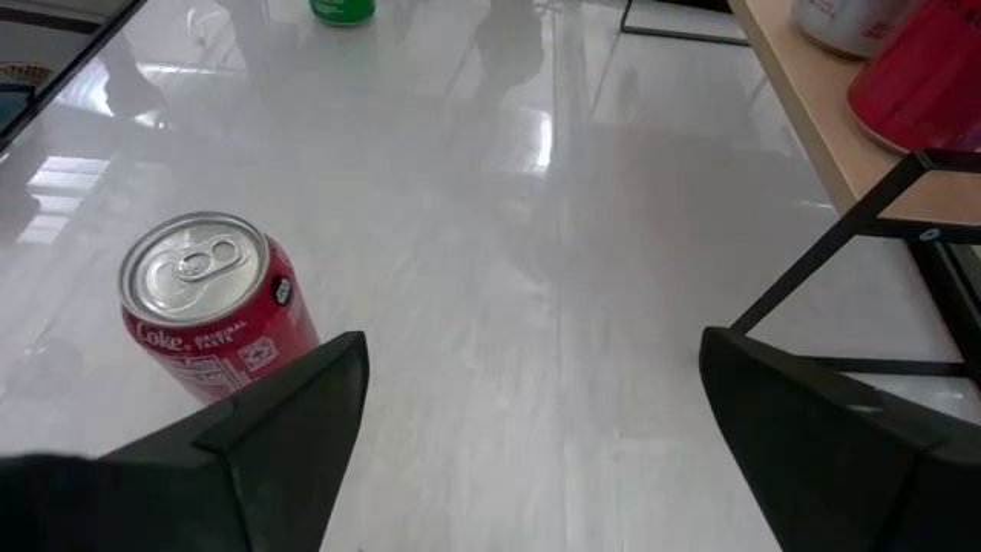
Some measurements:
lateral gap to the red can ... 0.115 m to the left.
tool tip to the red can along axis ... 0.071 m.
